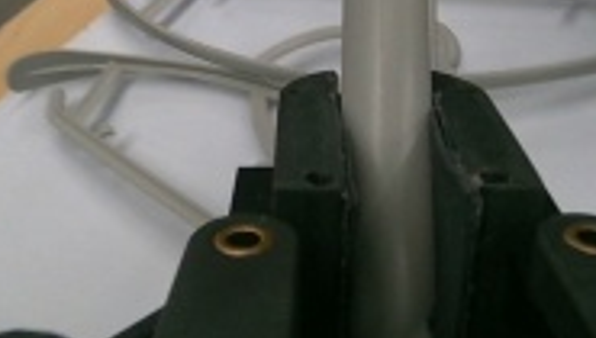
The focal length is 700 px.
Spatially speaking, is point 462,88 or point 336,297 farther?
point 462,88

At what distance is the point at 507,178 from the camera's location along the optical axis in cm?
8.0

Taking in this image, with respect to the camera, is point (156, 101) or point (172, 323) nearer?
point (172, 323)

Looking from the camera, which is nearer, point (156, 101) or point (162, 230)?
point (162, 230)

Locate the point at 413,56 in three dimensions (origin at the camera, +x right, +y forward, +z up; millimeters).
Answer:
(16, 97, 16)

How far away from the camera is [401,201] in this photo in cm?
9.2

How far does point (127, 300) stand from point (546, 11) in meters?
0.286

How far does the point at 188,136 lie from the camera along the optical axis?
0.415 metres

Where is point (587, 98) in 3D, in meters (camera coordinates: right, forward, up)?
(0.154, 0.367, 0.038)

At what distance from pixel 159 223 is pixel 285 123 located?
0.303 metres

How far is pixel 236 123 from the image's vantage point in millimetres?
412

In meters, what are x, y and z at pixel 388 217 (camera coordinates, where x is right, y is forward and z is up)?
(0.012, 0.091, -0.006)

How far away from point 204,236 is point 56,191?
364mm

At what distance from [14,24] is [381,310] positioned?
0.528 m

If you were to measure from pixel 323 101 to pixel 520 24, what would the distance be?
13.41 inches

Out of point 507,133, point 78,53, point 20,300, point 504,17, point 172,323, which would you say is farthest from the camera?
point 78,53

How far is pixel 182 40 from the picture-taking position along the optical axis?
433mm

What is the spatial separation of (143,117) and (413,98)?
0.354m

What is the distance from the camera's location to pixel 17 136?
0.444 meters

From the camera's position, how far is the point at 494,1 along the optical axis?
1.378 ft

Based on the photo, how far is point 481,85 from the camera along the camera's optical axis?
0.377 m

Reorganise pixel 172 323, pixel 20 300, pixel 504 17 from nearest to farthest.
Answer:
pixel 172 323 → pixel 20 300 → pixel 504 17

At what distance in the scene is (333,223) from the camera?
0.080 m
